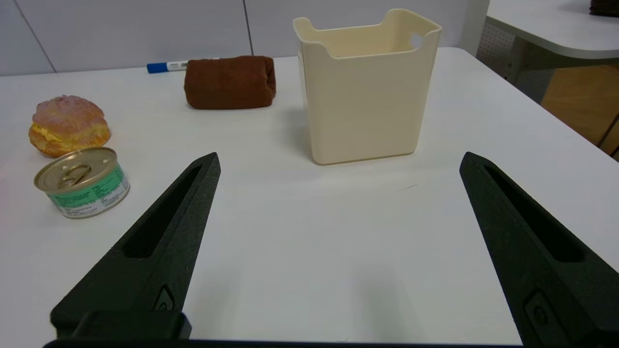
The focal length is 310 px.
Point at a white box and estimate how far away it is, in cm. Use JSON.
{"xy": [366, 87], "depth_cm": 27.0}
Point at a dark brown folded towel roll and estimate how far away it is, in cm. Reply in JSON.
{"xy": [230, 82], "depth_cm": 41.8}
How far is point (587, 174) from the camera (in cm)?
29.1
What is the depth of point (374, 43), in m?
0.34
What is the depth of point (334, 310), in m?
0.20
